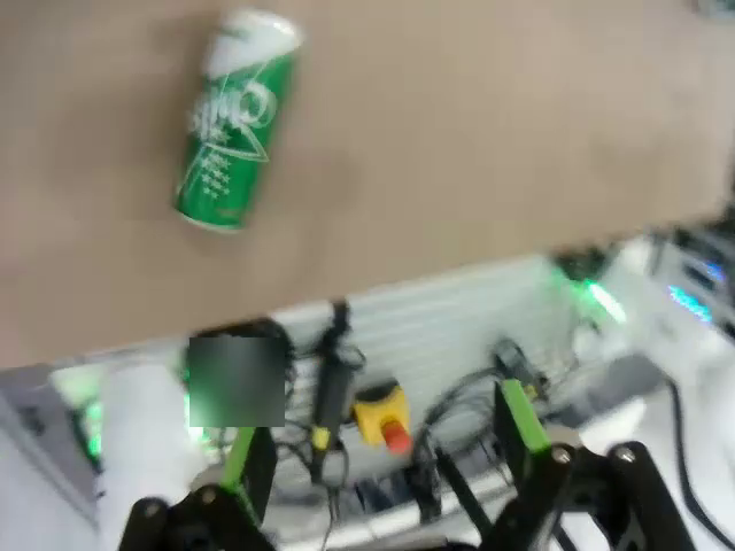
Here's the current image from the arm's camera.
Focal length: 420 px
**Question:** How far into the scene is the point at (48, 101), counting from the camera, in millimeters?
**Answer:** Looks like 202 mm.

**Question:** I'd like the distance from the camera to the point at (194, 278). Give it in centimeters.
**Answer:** Somewhere near 31.2 cm.

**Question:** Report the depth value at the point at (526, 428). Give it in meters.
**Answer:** The camera is 0.107 m from the point at (526, 428).

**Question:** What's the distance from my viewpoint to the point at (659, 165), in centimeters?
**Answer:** Looks like 45.3 cm.

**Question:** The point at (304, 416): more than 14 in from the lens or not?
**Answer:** yes

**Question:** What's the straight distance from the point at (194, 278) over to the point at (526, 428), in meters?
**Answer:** Best guess: 0.280 m.

